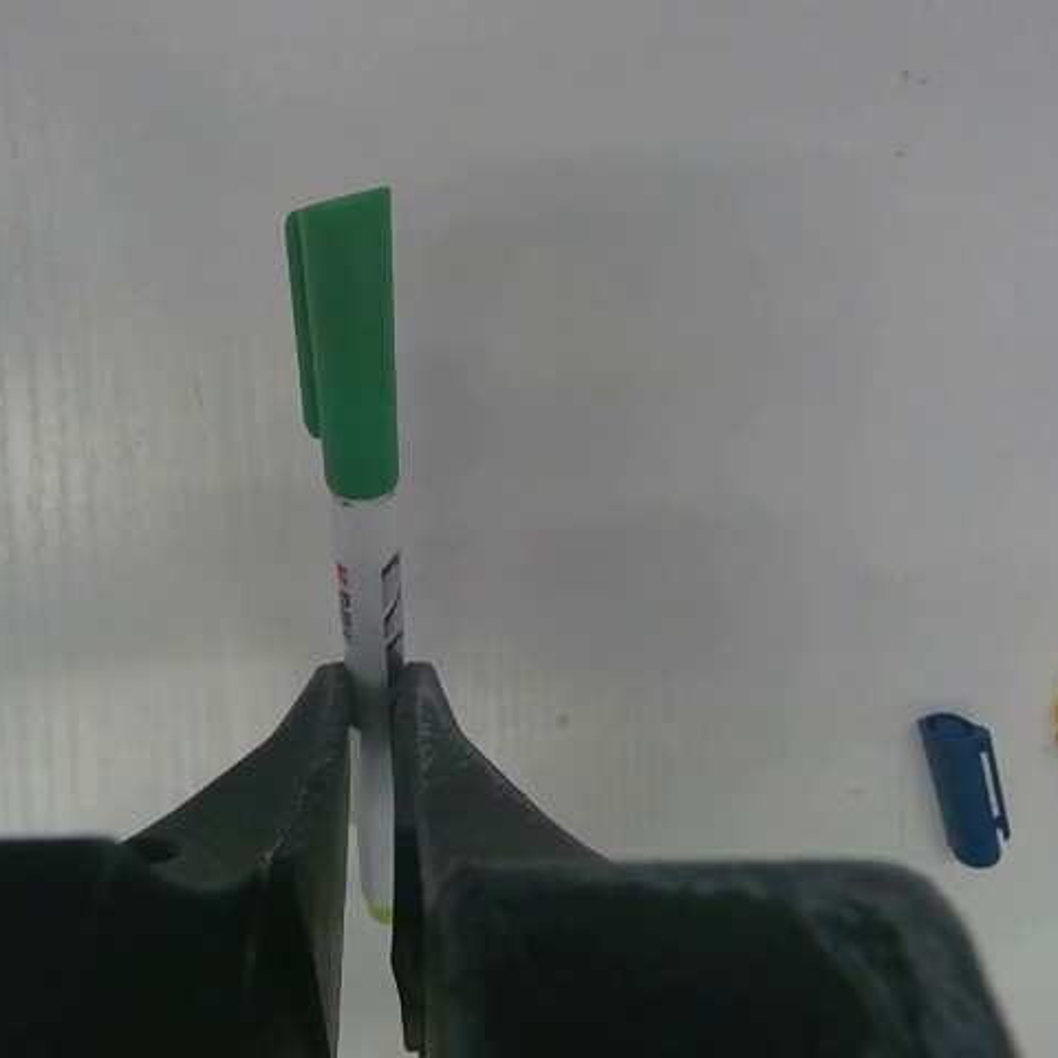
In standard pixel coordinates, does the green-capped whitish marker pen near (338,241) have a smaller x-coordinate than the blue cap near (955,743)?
yes
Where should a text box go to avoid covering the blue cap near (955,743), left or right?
left
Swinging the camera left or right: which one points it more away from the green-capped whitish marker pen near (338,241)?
right
